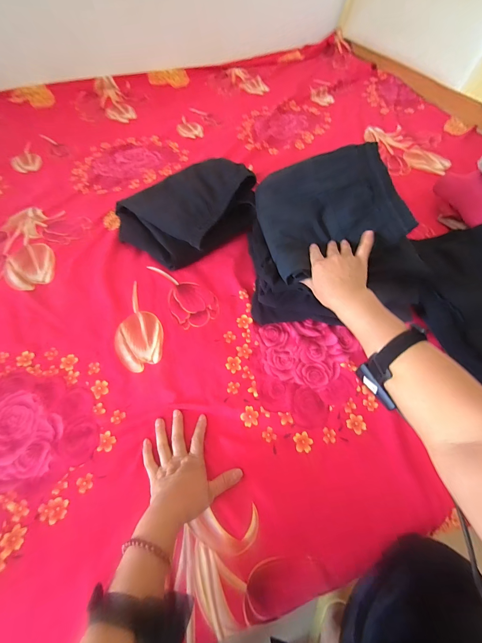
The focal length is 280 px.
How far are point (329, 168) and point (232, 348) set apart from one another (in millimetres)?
394

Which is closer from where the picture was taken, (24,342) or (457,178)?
(24,342)

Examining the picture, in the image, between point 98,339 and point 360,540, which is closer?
point 360,540

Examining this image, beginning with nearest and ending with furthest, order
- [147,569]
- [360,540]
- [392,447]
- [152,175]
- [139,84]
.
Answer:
1. [147,569]
2. [360,540]
3. [392,447]
4. [152,175]
5. [139,84]

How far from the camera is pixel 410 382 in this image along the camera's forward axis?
1.026ft

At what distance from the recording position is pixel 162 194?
68.7 centimetres

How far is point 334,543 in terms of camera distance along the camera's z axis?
37.6 cm

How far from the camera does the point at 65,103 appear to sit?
115.5 cm

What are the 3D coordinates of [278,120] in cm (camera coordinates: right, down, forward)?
(13.9, -73.9, 104.6)

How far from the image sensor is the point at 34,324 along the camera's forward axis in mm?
580

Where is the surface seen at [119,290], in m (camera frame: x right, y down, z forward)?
(-0.264, -0.067, 0.618)

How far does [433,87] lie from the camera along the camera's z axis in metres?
1.022

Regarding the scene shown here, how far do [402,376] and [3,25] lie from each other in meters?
1.732

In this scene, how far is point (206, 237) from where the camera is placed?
63.7 cm

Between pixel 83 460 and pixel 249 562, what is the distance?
280 millimetres

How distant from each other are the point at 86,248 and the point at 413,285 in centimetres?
71.7

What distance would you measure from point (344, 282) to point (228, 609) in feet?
1.439

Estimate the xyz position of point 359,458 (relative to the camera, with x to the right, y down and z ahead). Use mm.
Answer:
(181, 208, 432)

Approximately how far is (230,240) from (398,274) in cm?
36.2

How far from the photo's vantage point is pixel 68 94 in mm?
1185

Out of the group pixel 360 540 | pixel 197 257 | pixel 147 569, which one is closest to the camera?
pixel 147 569

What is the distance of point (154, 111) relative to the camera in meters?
1.150
